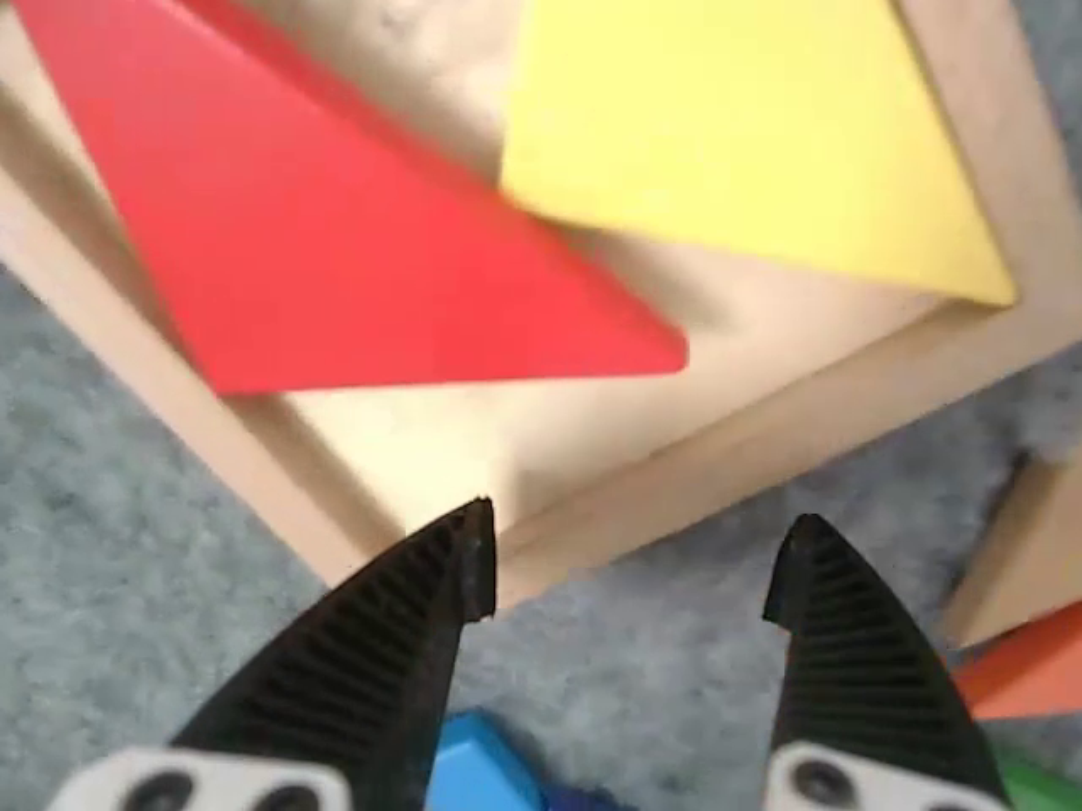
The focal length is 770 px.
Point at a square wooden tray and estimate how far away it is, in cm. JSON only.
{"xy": [814, 416], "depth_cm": 11.3}
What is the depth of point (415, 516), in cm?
13.4
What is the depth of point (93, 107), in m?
0.09
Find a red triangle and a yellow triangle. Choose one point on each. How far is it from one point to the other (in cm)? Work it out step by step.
Red triangle: at (337, 254), depth ≈ 9.9 cm
Yellow triangle: at (744, 136), depth ≈ 9.5 cm
Offset in the image plane ≈ 5.3 cm
Depth offset = 9.9 - 9.5 = 0.4 cm
Total distance = sqrt(offset in the image plane^2 + depth offset^2) = sqrt(5.3^2 + 0.4^2) = 5.3 cm
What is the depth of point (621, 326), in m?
0.10
